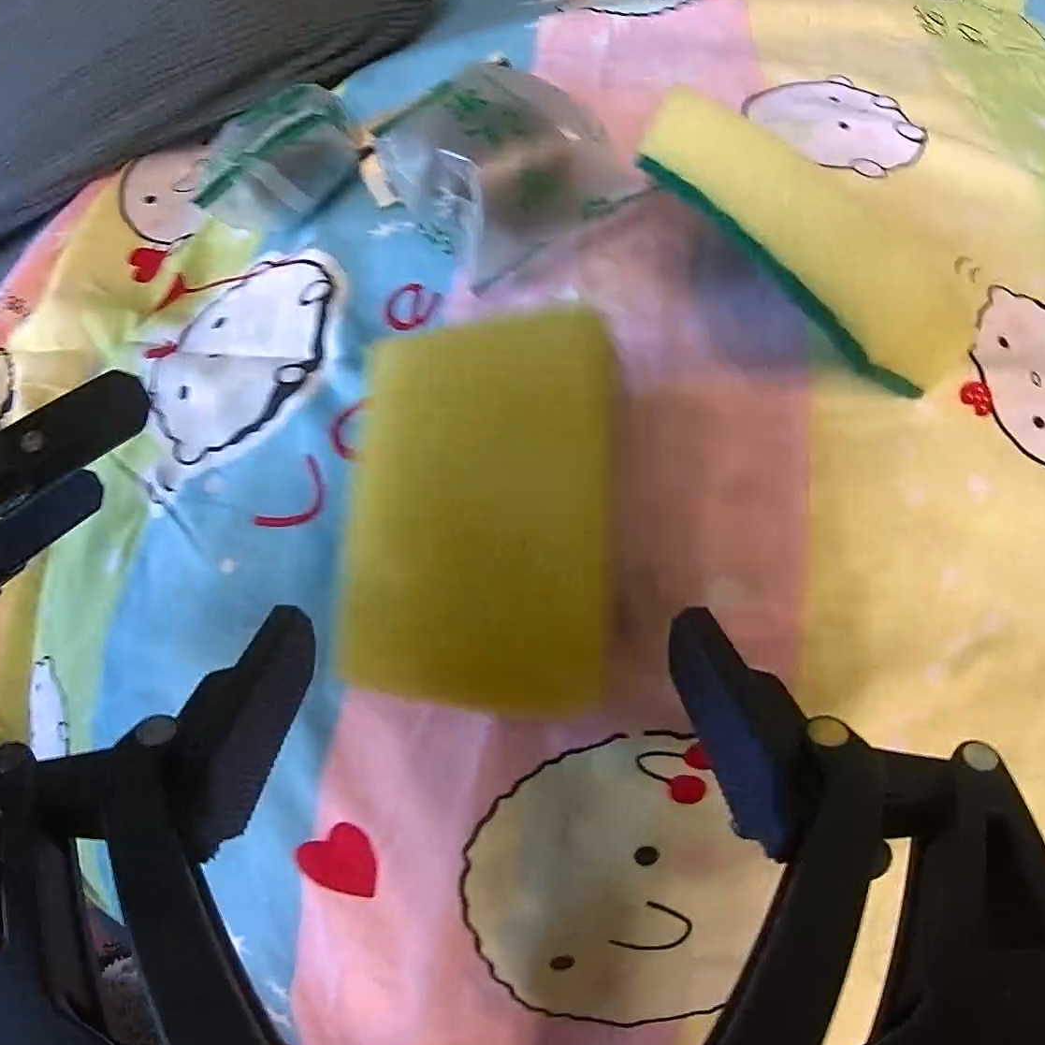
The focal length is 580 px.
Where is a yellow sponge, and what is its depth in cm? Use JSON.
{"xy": [475, 583], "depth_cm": 12.3}
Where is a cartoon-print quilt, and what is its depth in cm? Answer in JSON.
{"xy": [444, 887], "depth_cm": 12.3}
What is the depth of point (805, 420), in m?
0.143
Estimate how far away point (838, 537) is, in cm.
12.9
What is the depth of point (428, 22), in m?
0.317
